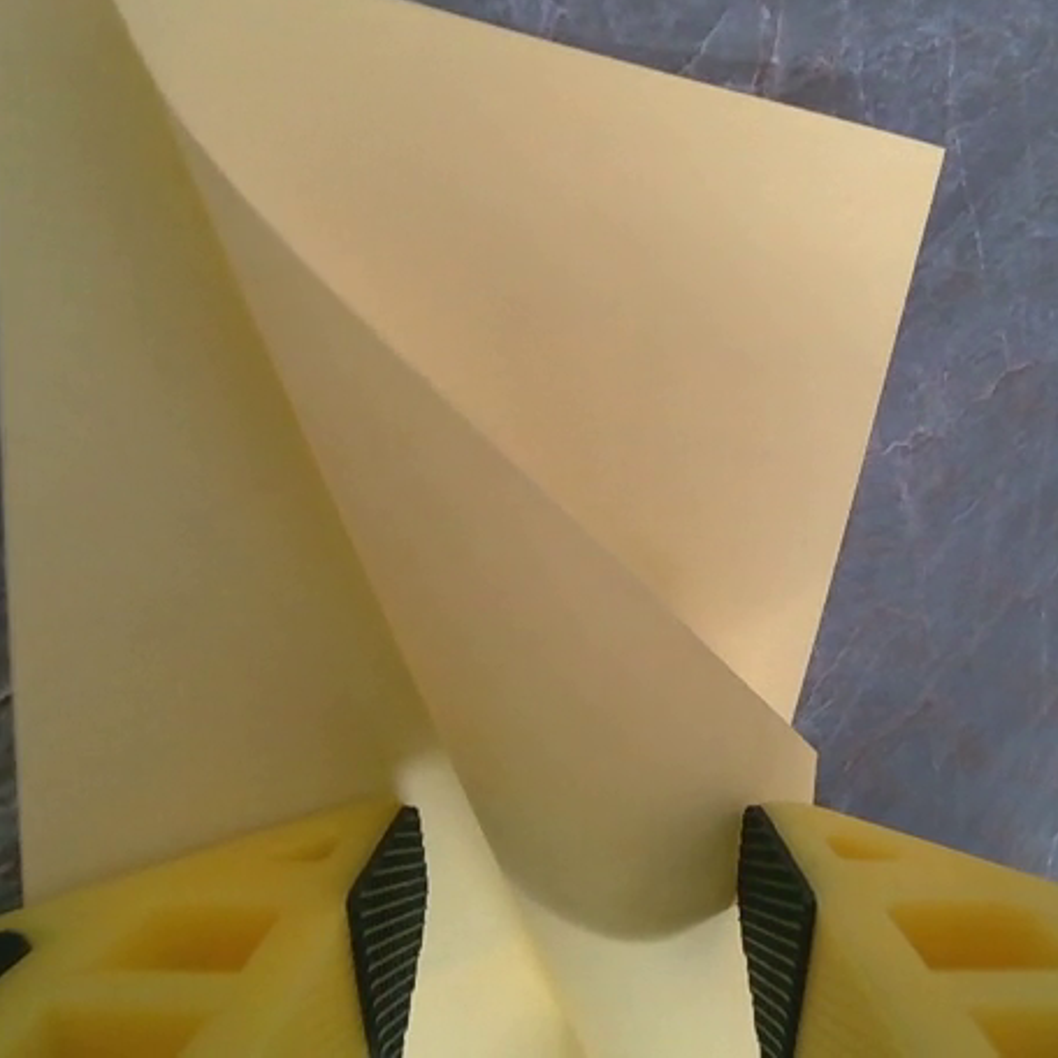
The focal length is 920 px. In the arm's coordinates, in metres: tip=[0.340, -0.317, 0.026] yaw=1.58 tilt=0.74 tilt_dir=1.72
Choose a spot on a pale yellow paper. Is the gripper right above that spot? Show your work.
Pale yellow paper: pixel (604, 363)
Where the gripper would land: (523, 798)
Error right in the picture: about 0.013 m
Error up in the picture: about 0.046 m
Picture right, in the arm's axes = (cos(yaw), sin(yaw)) = (cos(1.58), sin(1.58)) = (-0.009, 1.000)
Picture up, in the arm's axes = (-sin(yaw), cos(yaw)) = (-1.000, -0.009)
Move = error right * picture right + error up * picture up = 0.013 * (-0.009, 1.000) + 0.046 * (-1.000, -0.009) = (-0.046, 0.013) m
New position = tip + move = (0.340, -0.317) + (-0.046, 0.013) = (0.294, -0.304) m
Distance to move = sqrt((-0.046)^2 + 0.013^2) = 0.048 m
Lined up (within 0.02 m)? 0.048 >= 0.02, so no
